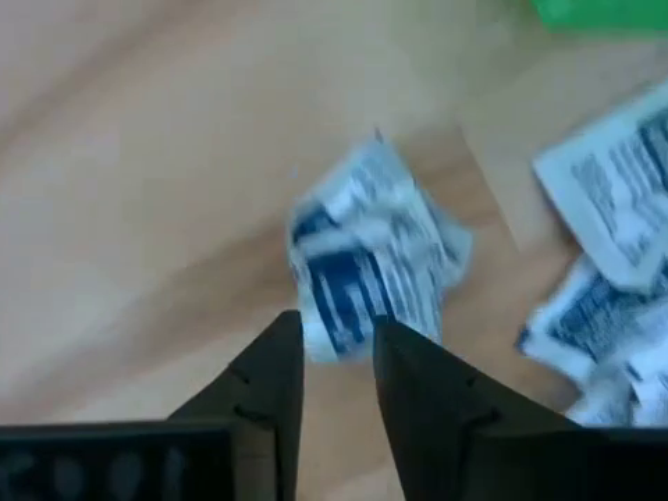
To have a horizontal scan of the image reach the blue-and-white pad packet at [379, 248] before the stray packet at [618, 176], should it begin at the right or left edge?

Left

In which direction, right or left, would the stray packet at [618, 176] travel across the frame if it were brought toward the middle?

Left

